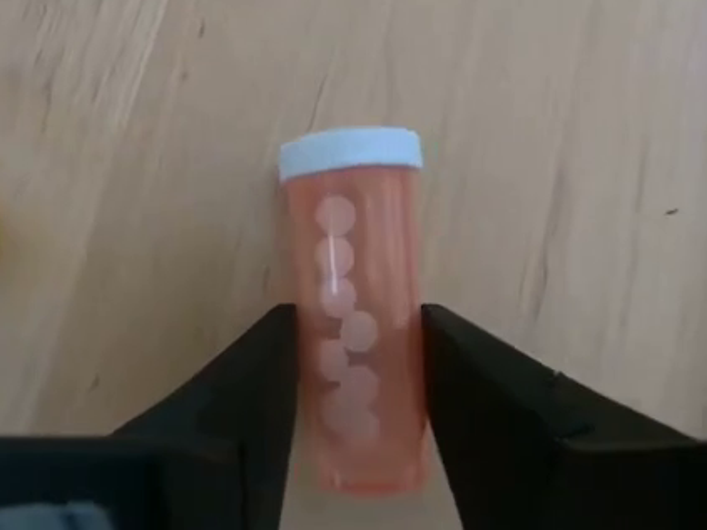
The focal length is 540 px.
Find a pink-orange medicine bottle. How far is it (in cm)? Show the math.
Position in the image: (346, 168)
Edges: (350, 127), (355, 492)
Apparent size = sqrt((355 - 350)^2 + (492 - 127)^2) = 365 px
Physical size: about 6.5 cm
Distance from the camera = focal length * physical size / apparent size = 540 * 6.5 / 365 = 9.6 cm
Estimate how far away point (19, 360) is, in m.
0.102
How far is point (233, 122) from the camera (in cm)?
11.3
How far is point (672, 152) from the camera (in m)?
0.130
